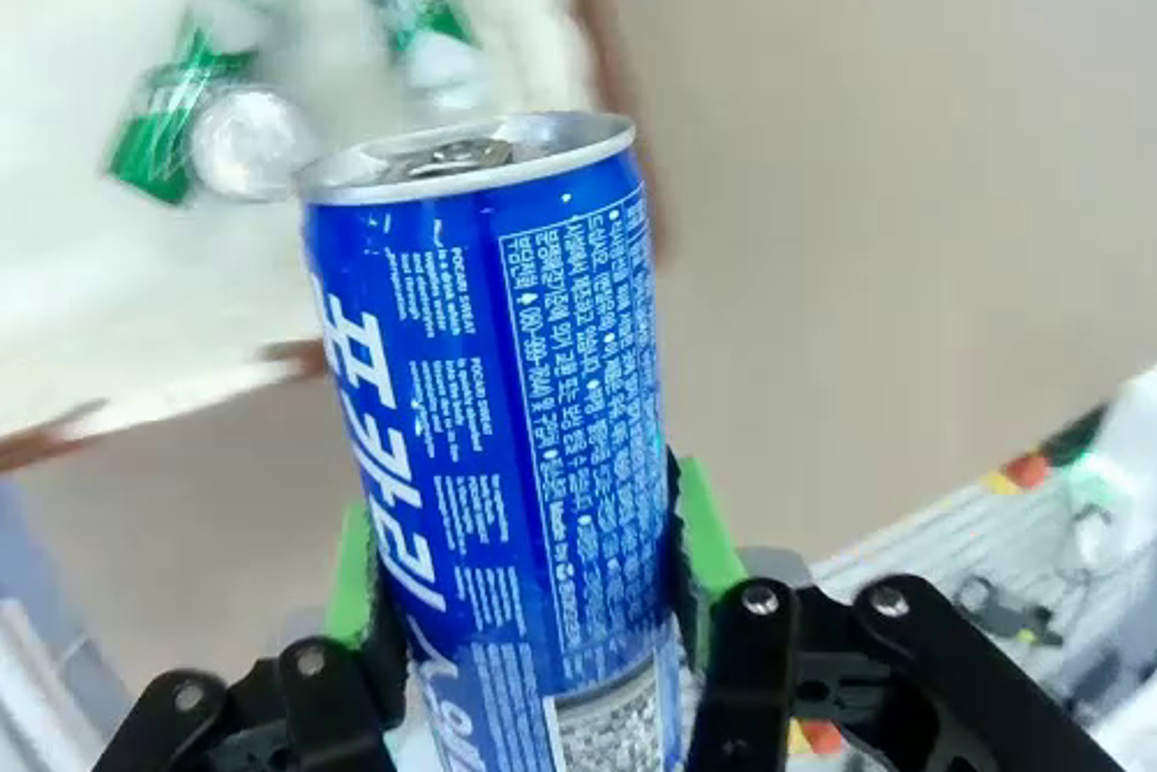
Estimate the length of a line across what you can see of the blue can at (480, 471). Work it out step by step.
Actual size ≈ 4.5 cm
Endpoints: (366, 494), (663, 437)
Size in pixels = sqrt((663 - 366)^2 + (494 - 437)^2) = 302 px
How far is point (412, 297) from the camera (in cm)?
10.4
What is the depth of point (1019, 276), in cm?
56.1
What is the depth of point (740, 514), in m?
0.561
